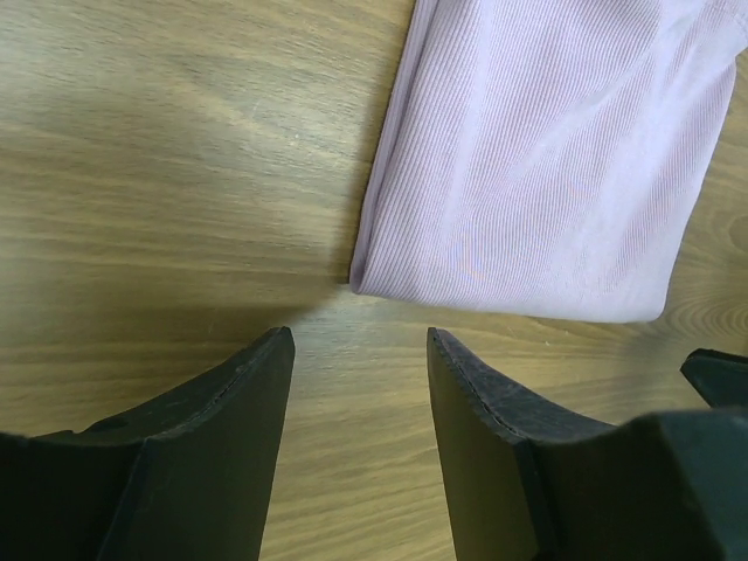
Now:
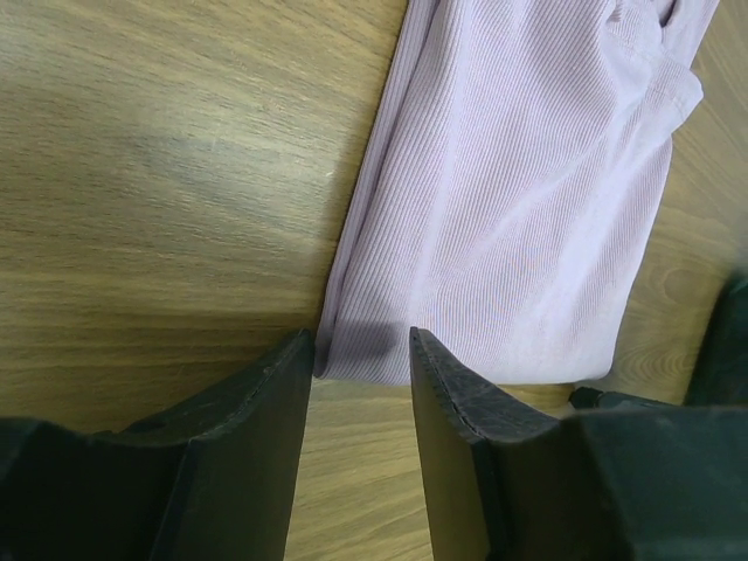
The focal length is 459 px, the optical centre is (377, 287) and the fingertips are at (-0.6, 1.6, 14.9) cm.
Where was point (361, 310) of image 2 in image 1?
[395, 226]
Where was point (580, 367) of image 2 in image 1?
[627, 306]
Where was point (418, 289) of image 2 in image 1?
[451, 211]
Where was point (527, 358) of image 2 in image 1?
[568, 289]
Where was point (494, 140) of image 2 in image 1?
[529, 60]
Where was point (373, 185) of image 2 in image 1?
[404, 106]
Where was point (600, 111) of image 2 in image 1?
[643, 25]
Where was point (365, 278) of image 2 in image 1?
[397, 196]
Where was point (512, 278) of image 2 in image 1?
[550, 205]
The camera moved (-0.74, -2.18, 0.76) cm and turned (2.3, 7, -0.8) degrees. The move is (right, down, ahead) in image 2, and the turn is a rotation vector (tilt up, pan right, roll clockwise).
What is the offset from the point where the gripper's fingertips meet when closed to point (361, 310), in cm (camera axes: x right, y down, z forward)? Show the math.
In image 1: (395, 226)
Lens distortion: small
Without the rotation = (395, 226) rotated by (-2.3, -7, 0.8) degrees = (340, 244)
Shift in y = 244 − 310 = -66 px
Pixels from centre = 244 − 287 = -43 px
Depth = (focal length × move down − pixels from centre × move ahead) ÷ shift = (459 × (-2.18) − (-43) × 0.76) ÷ (-66) = (-1000.62 − (-32.68)) ÷ (-66) = -967.94 ÷ (-66) = 14.7 cm
Right of the camera = (x − centre x) × depth ÷ focal length = (361 − 377) × 14.7 ÷ 459 = -0.5 cm
Down from the camera = (y − centre y) × depth ÷ focal length = (310 − 287) × 14.7 ÷ 459 = 0.7 cm
From the fingertips = (right, down, depth) − fingertips = (-0.5, 0.7, 14.7) − (-0.6, 1.6, 14.9) = (0.1, -0.9, -0.2) cm
Between the fingers? maybe
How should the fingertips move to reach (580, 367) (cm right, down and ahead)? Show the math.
In image 1: (627, 306)
Lens distortion: small
Without the rotation = (627, 306) rotated by (-2.3, -7, 0.8) degrees = (559, 326)
Shift in y = 326 − 367 = -41 px
Pixels from centre = 326 − 287 = 39 px
Depth = (focal length × move down − pixels from centre × move ahead) ÷ shift = (459 × (-2.18) − 39 × 0.76) ÷ (-41) = (-1000.62 − 29.64) ÷ (-41) = -1030.26 ÷ (-41) = 25.1 cm
Right of the camera = (x − centre x) × depth ÷ focal length = (580 − 377) × 25.1 ÷ 459 = 11.1 cm
Down from the camera = (y − centre y) × depth ÷ focal length = (367 − 287) × 25.1 ÷ 459 = 4.4 cm
From the fingertips = (right, down, depth) − fingertips = (11.1, 4.4, 25.1) − (-0.6, 1.6, 14.9) = (11.7, 2.8, 10.2) cm
Between the fingers? no
